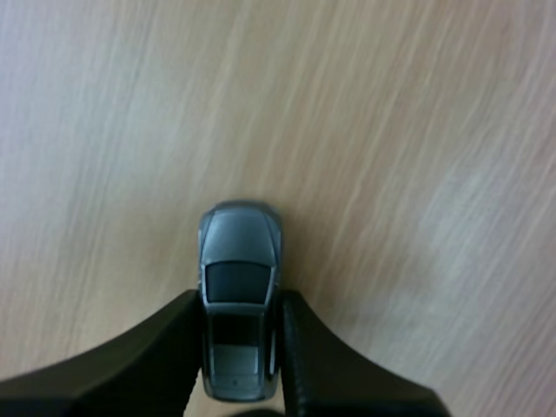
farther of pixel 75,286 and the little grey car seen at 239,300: pixel 75,286
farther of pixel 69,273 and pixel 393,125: pixel 69,273
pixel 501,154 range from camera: 9.7 centimetres
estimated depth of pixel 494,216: 10.1 centimetres
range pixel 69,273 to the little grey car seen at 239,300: 7.0 centimetres
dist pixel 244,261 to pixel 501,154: 8.0 centimetres
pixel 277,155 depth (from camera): 10.4 centimetres
